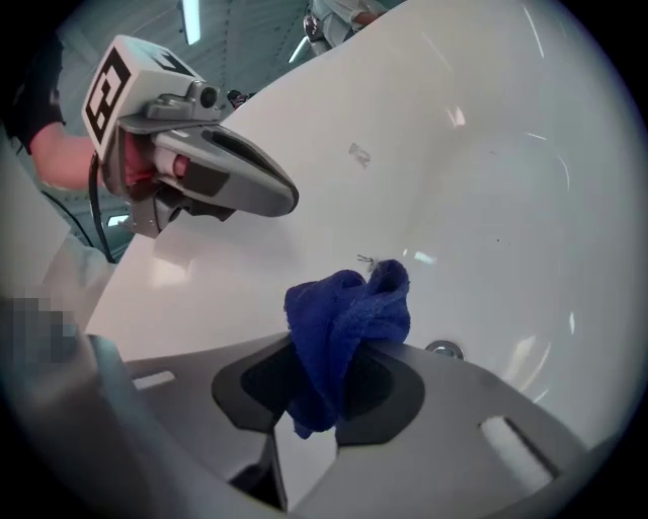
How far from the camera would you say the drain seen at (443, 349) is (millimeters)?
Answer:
190
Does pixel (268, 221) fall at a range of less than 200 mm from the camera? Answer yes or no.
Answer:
no
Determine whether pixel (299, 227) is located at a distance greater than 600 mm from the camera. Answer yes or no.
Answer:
no
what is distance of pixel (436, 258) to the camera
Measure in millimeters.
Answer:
282
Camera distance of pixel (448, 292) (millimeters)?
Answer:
234
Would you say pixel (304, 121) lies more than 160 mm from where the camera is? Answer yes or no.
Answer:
yes
